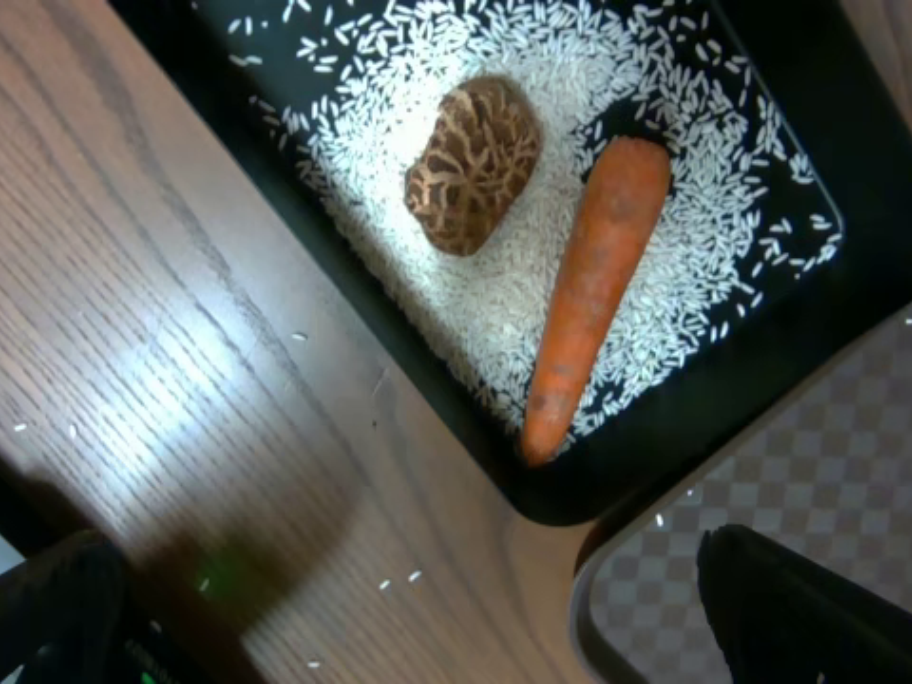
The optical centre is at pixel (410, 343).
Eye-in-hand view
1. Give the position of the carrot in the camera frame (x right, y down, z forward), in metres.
(0.077, -0.058, 0.221)
